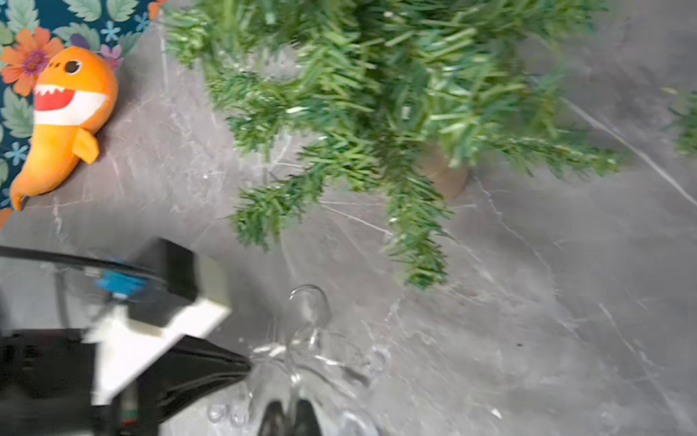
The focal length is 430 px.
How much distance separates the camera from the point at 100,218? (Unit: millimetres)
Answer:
515 millimetres
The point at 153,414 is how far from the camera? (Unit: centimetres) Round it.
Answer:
24 centimetres
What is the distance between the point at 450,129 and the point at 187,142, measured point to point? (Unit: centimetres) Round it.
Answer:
42 centimetres
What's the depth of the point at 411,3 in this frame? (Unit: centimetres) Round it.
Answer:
21 centimetres
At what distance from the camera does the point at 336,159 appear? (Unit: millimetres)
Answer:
258 millimetres
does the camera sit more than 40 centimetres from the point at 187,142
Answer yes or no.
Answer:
yes
